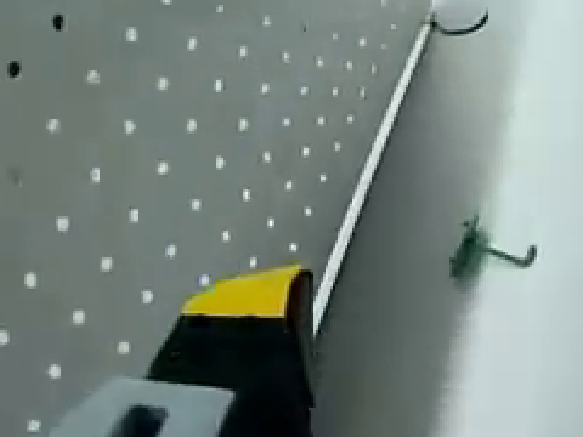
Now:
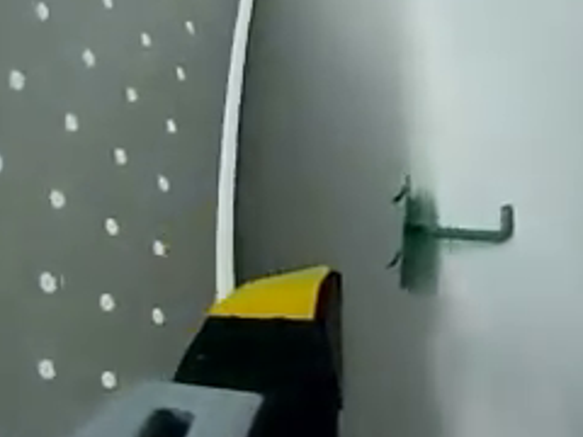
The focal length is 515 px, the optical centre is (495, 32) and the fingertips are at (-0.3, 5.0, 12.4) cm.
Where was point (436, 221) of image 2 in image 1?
[488, 243]
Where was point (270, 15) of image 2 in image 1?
[412, 112]
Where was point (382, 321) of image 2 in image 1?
[430, 306]
